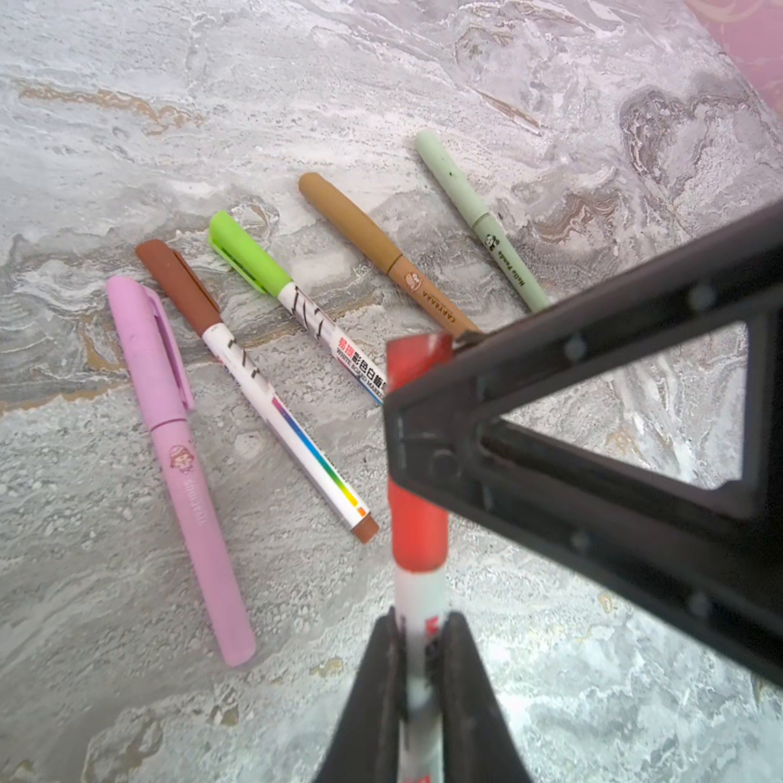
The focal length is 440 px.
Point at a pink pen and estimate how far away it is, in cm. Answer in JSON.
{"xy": [152, 354], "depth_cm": 16.2}
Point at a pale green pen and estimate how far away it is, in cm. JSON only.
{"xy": [483, 224], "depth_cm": 24.1}
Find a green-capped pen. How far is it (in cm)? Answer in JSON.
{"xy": [235, 246], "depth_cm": 18.8}
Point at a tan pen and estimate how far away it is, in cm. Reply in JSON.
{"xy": [352, 221], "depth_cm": 21.1}
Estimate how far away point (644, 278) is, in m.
0.052
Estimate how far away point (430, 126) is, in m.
0.267
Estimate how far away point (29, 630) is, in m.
0.135
